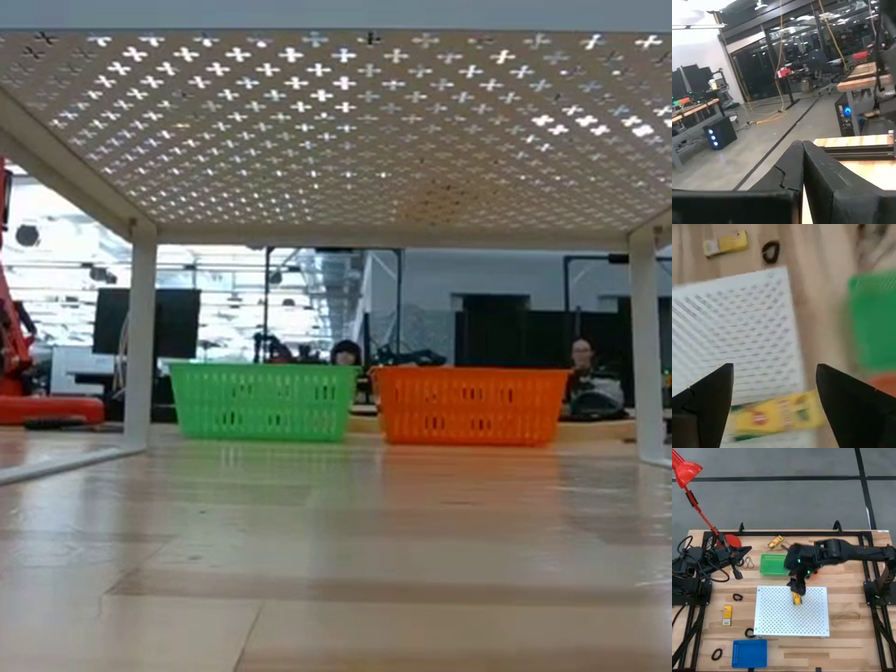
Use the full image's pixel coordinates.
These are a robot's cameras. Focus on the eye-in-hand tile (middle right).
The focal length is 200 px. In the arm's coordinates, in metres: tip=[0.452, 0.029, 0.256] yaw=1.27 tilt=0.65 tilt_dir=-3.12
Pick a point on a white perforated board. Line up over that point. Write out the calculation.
White perforated board: at (712, 330)
Going straight down, the gripper lands at: (791, 380)
Gap right in the image ≈ -0.098 m
Gap up in the image ≈ 0.064 m
Image right, in the arm's axes = (cos(yaw), sin(yaw)) = (cos(1.27), sin(1.27)) = (0.296, 0.955)
Image up, in the arm's axes = (-sin(yaw), cos(yaw)) = (-0.955, 0.296)
Move = gap right · image right + gap up · image up = -0.098 · (0.296, 0.955) + 0.064 · (-0.955, 0.296) = (-0.090, -0.075) m
Target = tip + move = (0.452, 0.029) + (-0.090, -0.075) = (0.362, -0.046) m
Length of the move = √((-0.090)² + (-0.075)²) = 0.117 m
Lined up already (within 0.02 m)? 0.117 ≥ 0.02, so no
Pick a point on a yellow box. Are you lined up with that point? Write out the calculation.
Yellow box: at (778, 414)
Going straight down, the gripper lands at: (791, 380)
Gap right in the image ≈ -0.013 m
Gap up in the image ≈ -0.035 m
Image right, in the arm's axes = (cos(yaw), sin(yaw)) = (cos(1.27), sin(1.27)) = (0.296, 0.955)
Image up, in the arm's axes = (-sin(yaw), cos(yaw)) = (-0.955, 0.296)
Move = gap right · image right + gap up · image up = -0.013 · (0.296, 0.955) + (-0.035) · (-0.955, 0.296) = (0.030, -0.023) m
Target = tip + move = (0.452, 0.029) + (0.030, -0.023) = (0.482, 0.006) m
Length of the move = √(0.030² + (-0.023)²) = 0.038 m
Lined up (within 0.02 m)? 0.038 ≥ 0.02, so no
